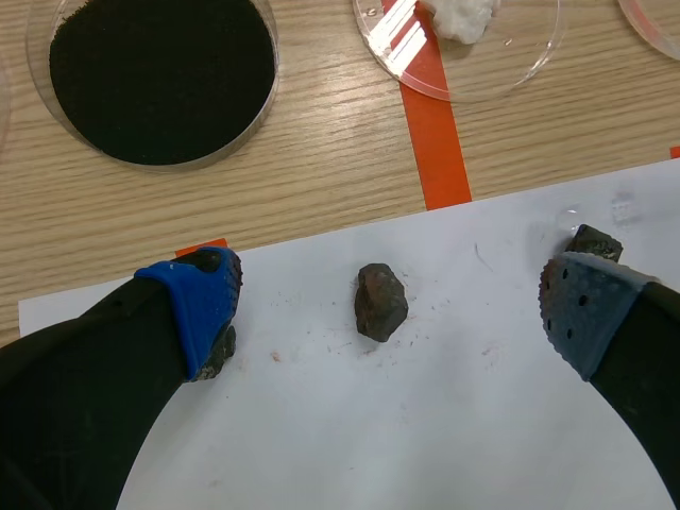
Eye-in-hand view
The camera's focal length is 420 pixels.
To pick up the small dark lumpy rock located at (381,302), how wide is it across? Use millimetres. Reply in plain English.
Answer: The small dark lumpy rock located at (381,302) is roughly 21 millimeters across.
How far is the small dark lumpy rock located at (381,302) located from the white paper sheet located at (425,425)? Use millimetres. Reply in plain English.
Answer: The real-world distance between the small dark lumpy rock located at (381,302) and the white paper sheet located at (425,425) is approximately 61 millimeters.
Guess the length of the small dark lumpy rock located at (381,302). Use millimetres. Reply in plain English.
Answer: The object referred to as the small dark lumpy rock located at (381,302) is roughly 30 millimeters long.
